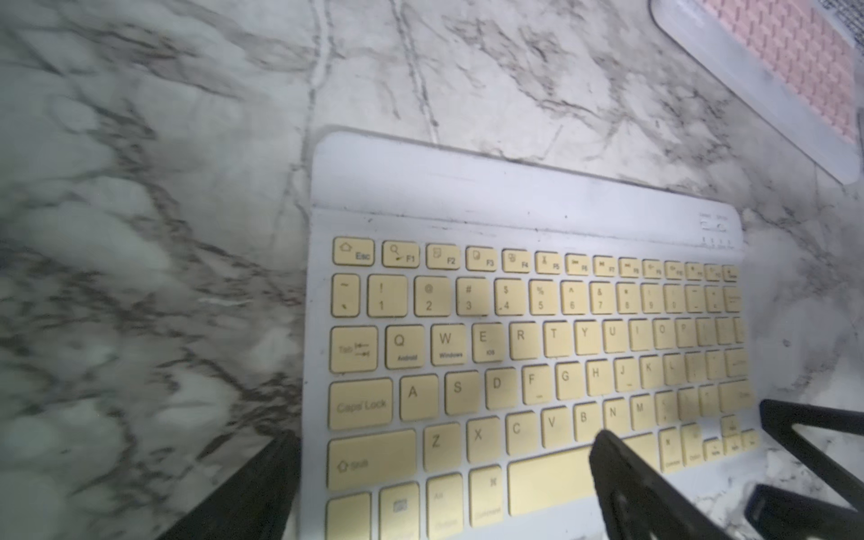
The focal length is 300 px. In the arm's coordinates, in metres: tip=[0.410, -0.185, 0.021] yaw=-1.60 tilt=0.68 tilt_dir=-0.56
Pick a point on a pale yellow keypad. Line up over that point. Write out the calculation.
Pale yellow keypad: at (352, 250)
Where the gripper would land: (433, 437)
Offset right in the picture ≈ -0.028 m
Offset up in the picture ≈ 0.058 m
Picture right, in the arm's axes = (cos(yaw), sin(yaw)) = (cos(-1.60), sin(-1.60)) = (-0.029, -1.000)
Picture up, in the arm's axes = (-sin(yaw), cos(yaw)) = (1.000, -0.029)
Move = offset right × picture right + offset up × picture up = -0.028 × (-0.029, -1.000) + 0.058 × (1.000, -0.029) = (0.059, 0.026) m
Target = tip + move = (0.410, -0.185) + (0.059, 0.026) = (0.469, -0.159) m
Length of the move = √(0.059² + 0.026²) = 0.064 m
Lined up before moving (within 0.02 m)? 0.064 ≥ 0.02, so no
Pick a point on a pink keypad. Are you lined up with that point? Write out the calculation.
Pink keypad: at (787, 34)
Where the gripper would land: (433, 437)
Offset right in the picture ≈ 0.278 m
Offset up in the picture ≈ 0.230 m
Picture right, in the arm's axes = (cos(yaw), sin(yaw)) = (cos(-1.60), sin(-1.60)) = (-0.029, -1.000)
Picture up, in the arm's axes = (-sin(yaw), cos(yaw)) = (1.000, -0.029)
Move = offset right × picture right + offset up × picture up = 0.278 × (-0.029, -1.000) + 0.230 × (1.000, -0.029) = (0.222, -0.285) m
Target = tip + move = (0.410, -0.185) + (0.222, -0.285) = (0.632, -0.470) m
Length of the move = √(0.222² + (-0.285)²) = 0.361 m
Lined up (within 0.02 m)? 0.361 ≥ 0.02, so no
